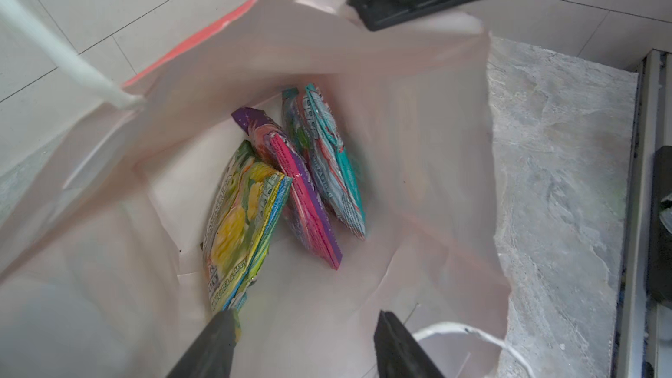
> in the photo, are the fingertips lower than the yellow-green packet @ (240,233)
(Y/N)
Y
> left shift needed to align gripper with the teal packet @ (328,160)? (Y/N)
N
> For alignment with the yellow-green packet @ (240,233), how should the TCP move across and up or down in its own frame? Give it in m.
left: 0.049 metres, down: 0.058 metres
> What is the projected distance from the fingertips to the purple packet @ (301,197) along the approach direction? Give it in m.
0.158 metres
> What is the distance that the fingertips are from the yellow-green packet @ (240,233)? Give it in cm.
13.0 centimetres
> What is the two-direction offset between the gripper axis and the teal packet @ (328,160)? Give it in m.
right: 0.020 metres, down: 0.043 metres
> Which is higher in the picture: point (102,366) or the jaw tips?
the jaw tips
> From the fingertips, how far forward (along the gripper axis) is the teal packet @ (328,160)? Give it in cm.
18.5 centimetres
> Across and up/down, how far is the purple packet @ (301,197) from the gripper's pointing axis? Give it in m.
left: 0.006 metres, down: 0.065 metres
